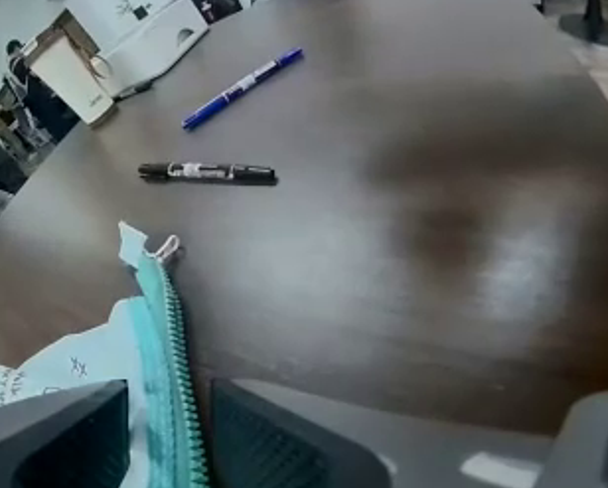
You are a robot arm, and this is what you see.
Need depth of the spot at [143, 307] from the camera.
13.1 centimetres
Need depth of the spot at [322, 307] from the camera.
12.8 centimetres
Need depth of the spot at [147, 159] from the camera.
25.9 centimetres
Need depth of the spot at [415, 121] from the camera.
17.6 centimetres
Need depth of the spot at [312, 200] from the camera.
16.4 centimetres
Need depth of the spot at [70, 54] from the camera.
32.5 centimetres
